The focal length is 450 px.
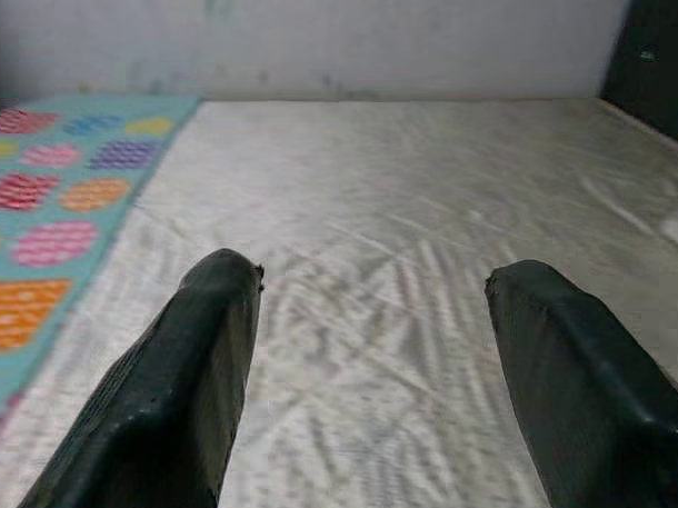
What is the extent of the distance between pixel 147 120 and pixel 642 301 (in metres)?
1.153

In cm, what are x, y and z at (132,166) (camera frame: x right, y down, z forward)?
(-44.4, -18.9, 98.2)

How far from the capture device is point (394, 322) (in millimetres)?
614

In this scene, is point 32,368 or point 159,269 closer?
point 32,368

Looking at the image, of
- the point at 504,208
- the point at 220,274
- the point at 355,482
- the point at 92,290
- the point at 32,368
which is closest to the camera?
the point at 220,274

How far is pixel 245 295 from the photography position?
0.272ft

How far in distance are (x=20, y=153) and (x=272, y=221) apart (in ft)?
2.080

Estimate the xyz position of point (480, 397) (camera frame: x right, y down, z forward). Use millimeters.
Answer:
(161, 163, 517)

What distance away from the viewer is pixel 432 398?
51.5 cm

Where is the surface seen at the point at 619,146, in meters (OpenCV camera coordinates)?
(0.694, -0.266, 1.122)

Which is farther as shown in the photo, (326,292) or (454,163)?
(454,163)

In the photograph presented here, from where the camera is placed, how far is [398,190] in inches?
36.00

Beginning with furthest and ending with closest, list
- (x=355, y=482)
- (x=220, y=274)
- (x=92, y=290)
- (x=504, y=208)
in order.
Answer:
(x=504, y=208) > (x=92, y=290) > (x=355, y=482) > (x=220, y=274)

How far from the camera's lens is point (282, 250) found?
74.6 centimetres

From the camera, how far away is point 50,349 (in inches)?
22.51

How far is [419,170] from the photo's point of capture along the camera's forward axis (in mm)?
992

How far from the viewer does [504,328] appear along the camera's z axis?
9.8 centimetres

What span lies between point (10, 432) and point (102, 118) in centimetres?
92.7

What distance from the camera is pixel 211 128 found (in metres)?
1.171

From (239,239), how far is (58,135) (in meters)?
0.649

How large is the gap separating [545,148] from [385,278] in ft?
2.186

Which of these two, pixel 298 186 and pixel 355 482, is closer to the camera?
pixel 355 482

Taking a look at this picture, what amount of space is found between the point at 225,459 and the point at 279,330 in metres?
0.529
